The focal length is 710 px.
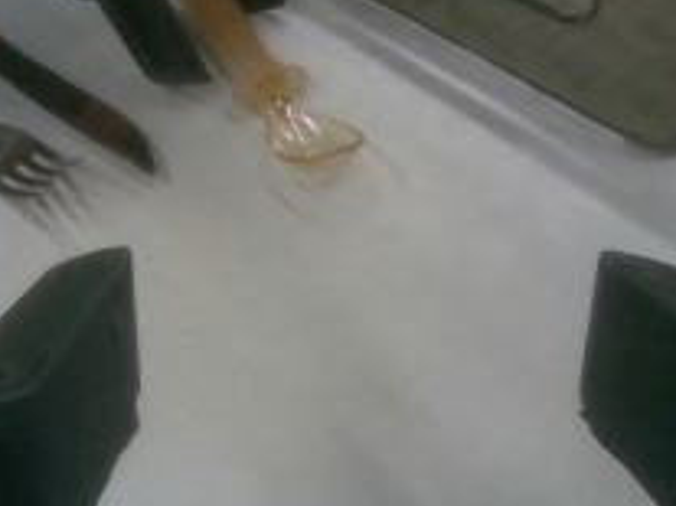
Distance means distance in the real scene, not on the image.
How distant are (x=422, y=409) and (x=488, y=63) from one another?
13.0 cm

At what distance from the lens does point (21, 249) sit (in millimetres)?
214

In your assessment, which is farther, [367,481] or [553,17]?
[553,17]

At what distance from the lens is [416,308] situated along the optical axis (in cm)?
19.2

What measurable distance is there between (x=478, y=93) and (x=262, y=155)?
75 mm

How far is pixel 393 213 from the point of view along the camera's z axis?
212 millimetres

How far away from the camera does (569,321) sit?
0.186 meters

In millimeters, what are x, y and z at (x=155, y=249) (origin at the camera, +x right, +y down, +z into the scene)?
(-55, -1, 210)

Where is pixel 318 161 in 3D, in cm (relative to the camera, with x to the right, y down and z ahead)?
(-0.7, -2.9, 22.7)

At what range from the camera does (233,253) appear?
20.8 centimetres

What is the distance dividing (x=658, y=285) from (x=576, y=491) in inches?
3.44

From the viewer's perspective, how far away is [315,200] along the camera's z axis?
8.55 inches

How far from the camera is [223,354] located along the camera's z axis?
18.7 cm

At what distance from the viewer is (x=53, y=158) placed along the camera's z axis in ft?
0.777

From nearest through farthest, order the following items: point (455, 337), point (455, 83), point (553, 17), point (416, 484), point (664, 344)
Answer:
point (664, 344)
point (416, 484)
point (455, 337)
point (553, 17)
point (455, 83)

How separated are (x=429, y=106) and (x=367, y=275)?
71 mm

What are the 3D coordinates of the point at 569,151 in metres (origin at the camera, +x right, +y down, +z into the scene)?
(0.070, -0.031, 0.220)

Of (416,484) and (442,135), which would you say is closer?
(416,484)

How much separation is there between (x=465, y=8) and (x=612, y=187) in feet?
0.252

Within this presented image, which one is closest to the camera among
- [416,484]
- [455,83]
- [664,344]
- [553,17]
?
[664,344]

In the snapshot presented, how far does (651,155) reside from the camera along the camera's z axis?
0.711 ft

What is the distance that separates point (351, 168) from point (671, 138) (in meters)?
0.094

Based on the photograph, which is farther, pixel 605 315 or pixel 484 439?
pixel 484 439
